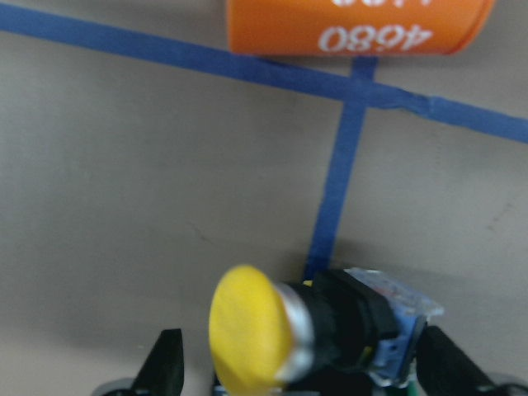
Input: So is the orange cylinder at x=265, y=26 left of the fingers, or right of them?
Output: left
